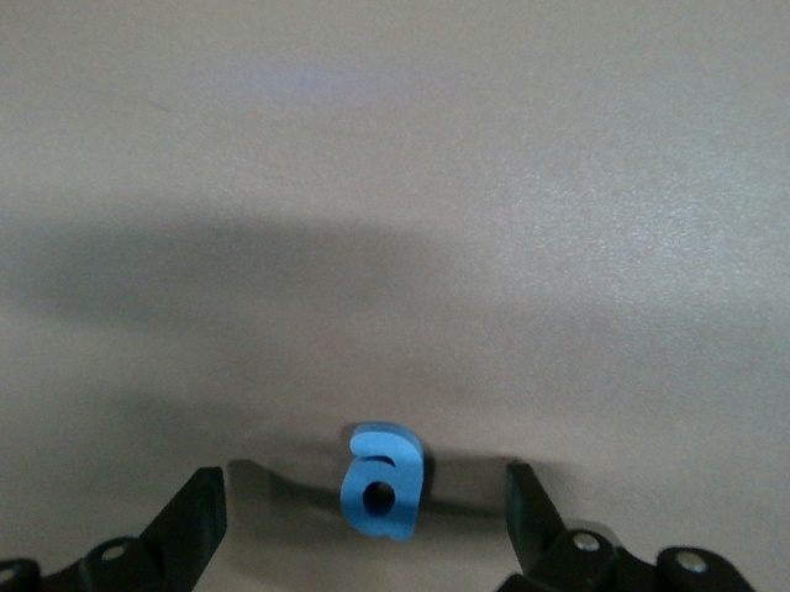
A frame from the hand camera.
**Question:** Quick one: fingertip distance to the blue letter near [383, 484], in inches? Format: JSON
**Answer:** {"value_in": 0.6}

